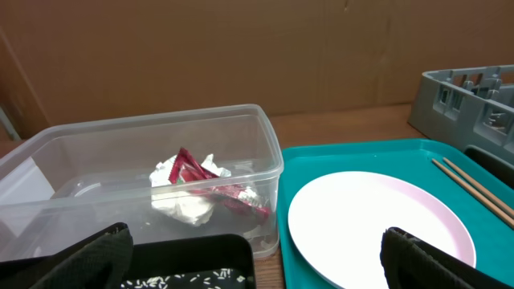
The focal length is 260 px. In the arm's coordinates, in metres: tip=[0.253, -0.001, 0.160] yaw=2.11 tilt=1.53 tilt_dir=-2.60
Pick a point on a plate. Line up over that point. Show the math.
Plate: at (350, 204)
Spot straight below the gripper: below the picture
Gap right in the picture ≈ 0.112 m
Gap up in the picture ≈ 0.191 m
Picture right, in the arm's axes = (cos(yaw), sin(yaw)) = (cos(2.11), sin(2.11)) = (-0.513, 0.858)
Picture up, in the arm's axes = (-sin(yaw), cos(yaw)) = (-0.858, -0.513)
Move = gap right × picture right + gap up × picture up = 0.112 × (-0.513, 0.858) + 0.191 × (-0.858, -0.513) = (-0.221, -0.002) m
New position = tip + move = (0.253, -0.001) + (-0.221, -0.002) = (0.032, -0.003) m
Distance to move = √((-0.221)² + (-0.002)²) = 0.221 m
Lined up already (within 0.02 m)? 0.221 ≥ 0.02, so no
